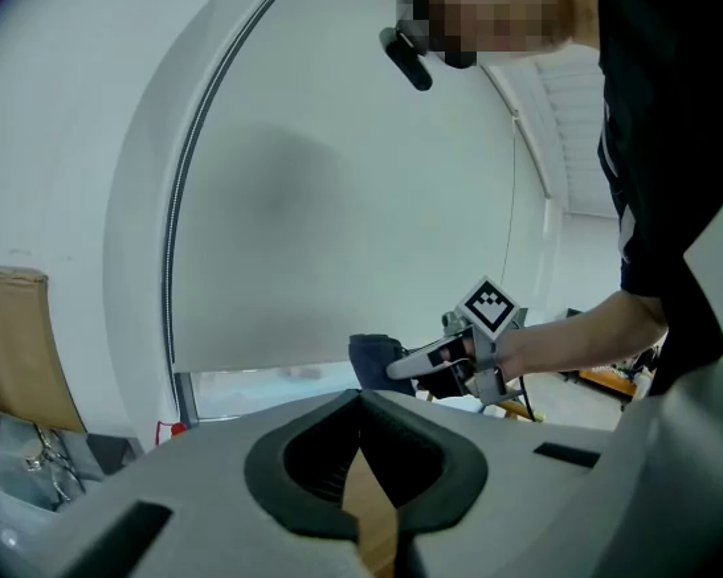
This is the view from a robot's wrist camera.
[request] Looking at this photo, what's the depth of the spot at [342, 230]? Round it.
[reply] Depth: 52 cm.
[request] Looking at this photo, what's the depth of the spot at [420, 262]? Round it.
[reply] Depth: 70 cm.
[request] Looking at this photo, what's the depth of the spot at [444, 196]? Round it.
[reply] Depth: 70 cm.
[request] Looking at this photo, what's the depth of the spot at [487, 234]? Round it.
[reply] Depth: 92 cm.
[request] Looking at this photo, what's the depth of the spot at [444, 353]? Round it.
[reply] Depth: 23 cm.
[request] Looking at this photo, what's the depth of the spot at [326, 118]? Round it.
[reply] Depth: 43 cm.
